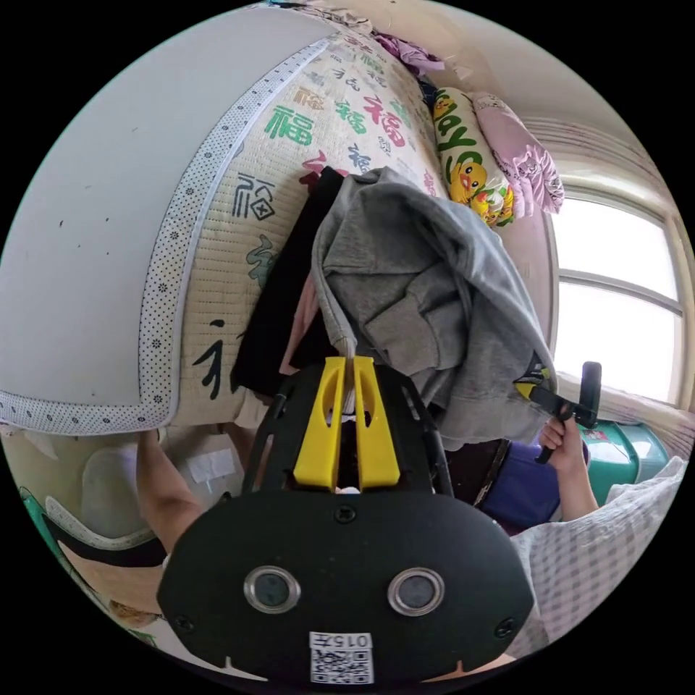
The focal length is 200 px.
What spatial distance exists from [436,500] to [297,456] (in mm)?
49

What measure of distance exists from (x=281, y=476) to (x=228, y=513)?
0.022 metres

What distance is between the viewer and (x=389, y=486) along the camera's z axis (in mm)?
60

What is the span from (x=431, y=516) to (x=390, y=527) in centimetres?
1.2

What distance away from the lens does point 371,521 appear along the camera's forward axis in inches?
1.71

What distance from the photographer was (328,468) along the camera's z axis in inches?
2.49

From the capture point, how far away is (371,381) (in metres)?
0.101

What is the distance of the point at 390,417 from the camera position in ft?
0.270

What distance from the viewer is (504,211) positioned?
29.14 inches

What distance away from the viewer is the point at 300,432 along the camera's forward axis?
7.5 cm

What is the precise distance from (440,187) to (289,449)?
3.683 ft

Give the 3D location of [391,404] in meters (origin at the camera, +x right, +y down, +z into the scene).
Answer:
(0.019, 0.023, 0.088)

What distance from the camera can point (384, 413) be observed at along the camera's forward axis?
0.276 ft

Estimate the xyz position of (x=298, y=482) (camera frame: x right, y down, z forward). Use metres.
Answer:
(-0.017, 0.044, 0.060)

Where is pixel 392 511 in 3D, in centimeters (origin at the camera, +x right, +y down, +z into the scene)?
(1.2, 4.4, 4.5)

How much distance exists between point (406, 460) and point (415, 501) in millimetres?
18

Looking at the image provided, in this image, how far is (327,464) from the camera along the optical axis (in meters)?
0.064

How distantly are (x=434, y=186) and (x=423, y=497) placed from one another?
1.028 m
